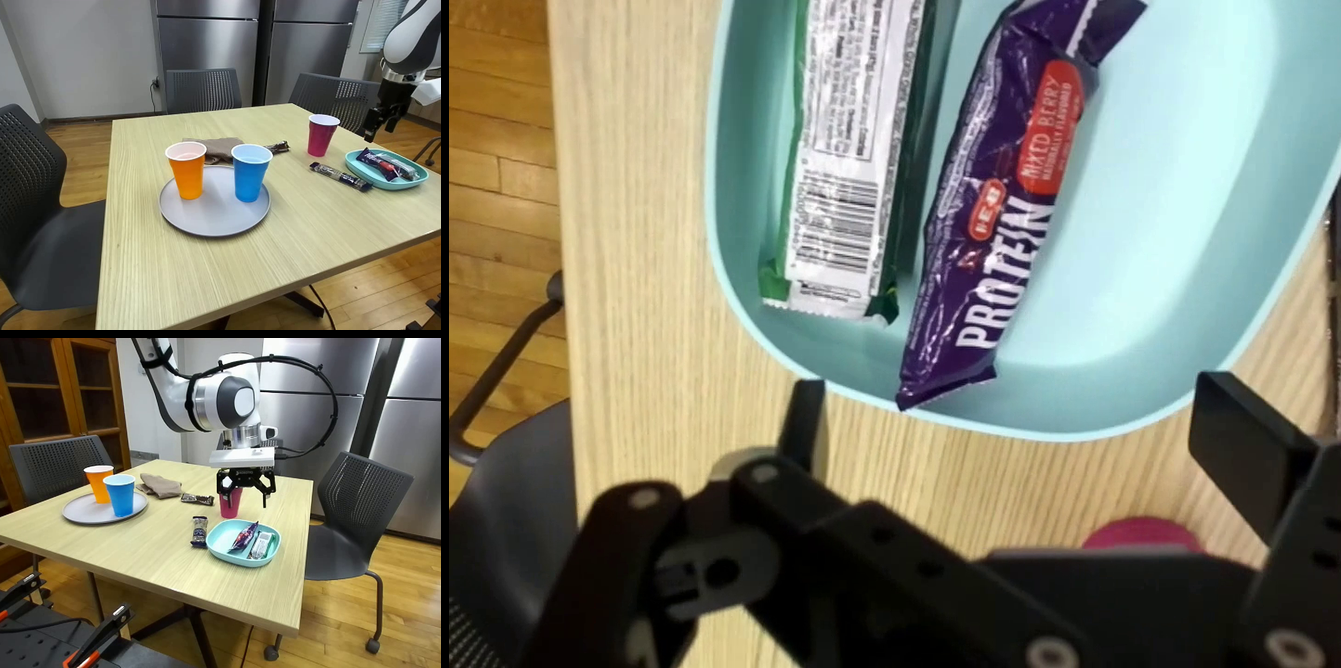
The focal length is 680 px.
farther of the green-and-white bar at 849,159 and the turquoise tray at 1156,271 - The turquoise tray.
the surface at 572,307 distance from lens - 28 centimeters.
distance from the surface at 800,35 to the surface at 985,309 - 10 centimeters.
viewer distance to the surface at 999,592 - 8 centimeters.
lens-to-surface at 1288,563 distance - 8 centimeters.
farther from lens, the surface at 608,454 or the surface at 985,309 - The surface at 608,454.
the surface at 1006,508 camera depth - 30 centimeters.
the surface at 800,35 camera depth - 19 centimeters.
